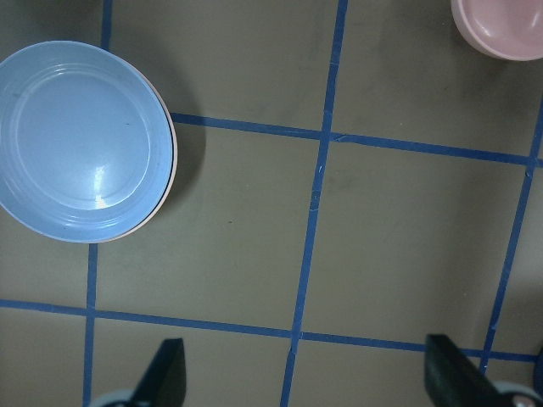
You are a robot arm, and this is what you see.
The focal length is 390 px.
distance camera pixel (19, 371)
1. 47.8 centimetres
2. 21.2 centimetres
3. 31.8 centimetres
1. 47.8 centimetres
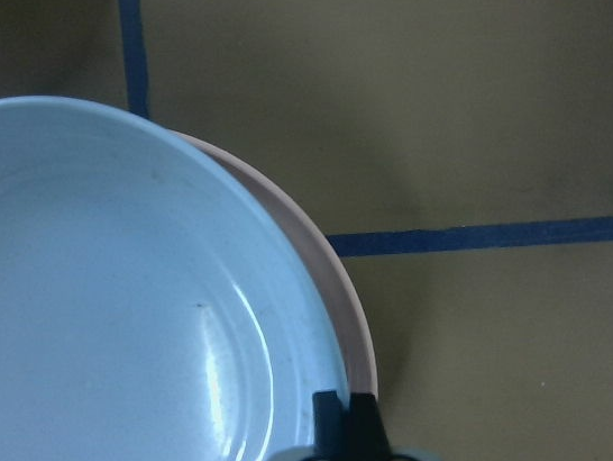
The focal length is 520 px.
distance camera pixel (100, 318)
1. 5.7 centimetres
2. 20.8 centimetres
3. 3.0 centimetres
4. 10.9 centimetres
2. 20.8 centimetres
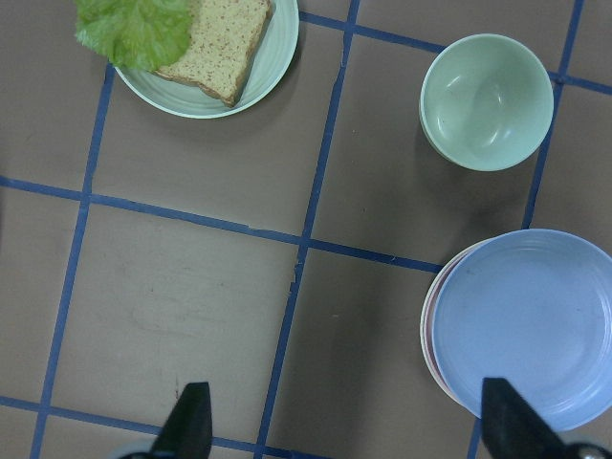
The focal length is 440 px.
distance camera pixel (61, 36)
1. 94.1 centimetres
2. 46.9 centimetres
2. 46.9 centimetres
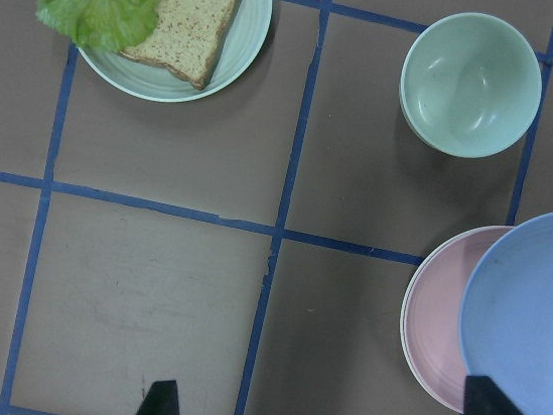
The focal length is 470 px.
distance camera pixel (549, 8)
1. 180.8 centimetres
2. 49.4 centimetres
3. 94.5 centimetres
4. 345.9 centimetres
2. 49.4 centimetres
